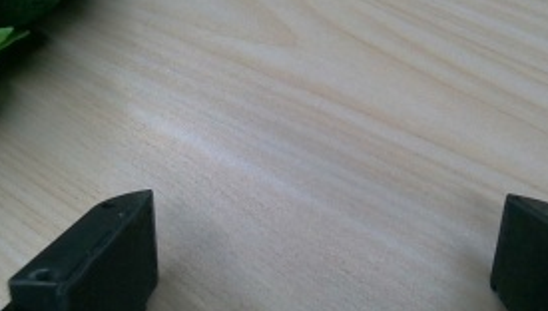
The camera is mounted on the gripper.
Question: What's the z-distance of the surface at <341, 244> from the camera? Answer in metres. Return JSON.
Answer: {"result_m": 0.107}

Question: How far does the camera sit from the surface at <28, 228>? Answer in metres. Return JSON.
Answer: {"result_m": 0.111}

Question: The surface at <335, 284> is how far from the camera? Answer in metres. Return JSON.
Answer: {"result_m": 0.101}

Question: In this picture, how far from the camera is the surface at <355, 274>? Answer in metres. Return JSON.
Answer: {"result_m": 0.103}

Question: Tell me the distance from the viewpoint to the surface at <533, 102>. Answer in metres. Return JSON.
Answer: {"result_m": 0.129}

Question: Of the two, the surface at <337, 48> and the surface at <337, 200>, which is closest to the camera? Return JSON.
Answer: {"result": "surface at <337, 200>"}

